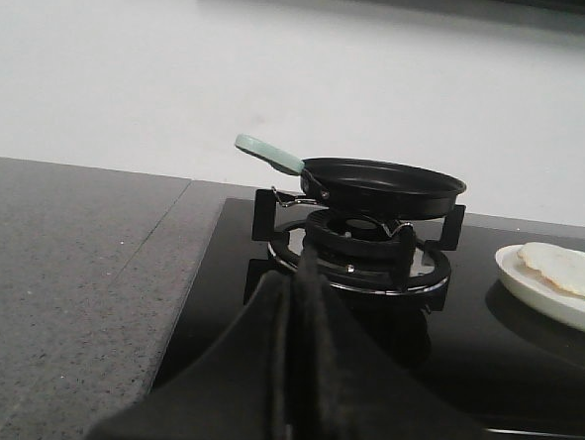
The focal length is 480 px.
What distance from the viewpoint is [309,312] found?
4.24 inches

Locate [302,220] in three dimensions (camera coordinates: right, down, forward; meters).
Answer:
(0.011, 0.000, 0.534)

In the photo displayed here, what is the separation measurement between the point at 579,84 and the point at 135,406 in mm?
807

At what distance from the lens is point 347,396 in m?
0.07

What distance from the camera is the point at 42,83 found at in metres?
0.68

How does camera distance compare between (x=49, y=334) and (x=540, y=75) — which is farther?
(x=540, y=75)

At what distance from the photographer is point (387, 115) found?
0.71m

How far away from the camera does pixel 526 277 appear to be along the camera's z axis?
0.44 metres

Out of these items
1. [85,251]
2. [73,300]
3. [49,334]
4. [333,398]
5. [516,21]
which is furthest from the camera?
[516,21]

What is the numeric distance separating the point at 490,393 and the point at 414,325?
79 mm

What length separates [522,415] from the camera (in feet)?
0.92

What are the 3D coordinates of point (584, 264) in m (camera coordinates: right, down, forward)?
(0.285, 0.043, 0.477)

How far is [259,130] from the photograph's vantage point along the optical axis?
2.318ft

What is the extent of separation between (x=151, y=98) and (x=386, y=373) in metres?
0.68

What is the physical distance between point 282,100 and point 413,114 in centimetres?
19.3

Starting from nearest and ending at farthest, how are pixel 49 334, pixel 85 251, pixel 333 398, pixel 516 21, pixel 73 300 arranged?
pixel 333 398
pixel 49 334
pixel 73 300
pixel 85 251
pixel 516 21

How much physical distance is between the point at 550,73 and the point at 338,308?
2.400 ft

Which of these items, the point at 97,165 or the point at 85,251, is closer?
the point at 85,251

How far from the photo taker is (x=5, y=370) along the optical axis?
26.7 cm

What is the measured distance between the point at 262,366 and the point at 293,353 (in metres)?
0.04

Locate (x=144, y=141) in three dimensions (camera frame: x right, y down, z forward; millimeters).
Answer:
(-216, -115, 706)

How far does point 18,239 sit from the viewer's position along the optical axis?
1.431 ft
